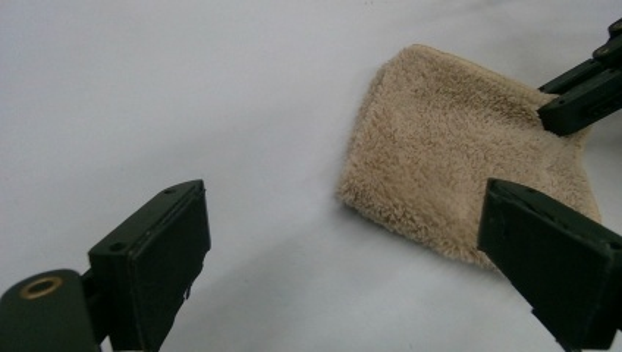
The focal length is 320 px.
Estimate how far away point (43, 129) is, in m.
0.162
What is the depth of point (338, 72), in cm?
22.2
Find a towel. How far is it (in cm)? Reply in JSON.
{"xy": [454, 160], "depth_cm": 18.1}
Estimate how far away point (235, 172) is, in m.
0.164
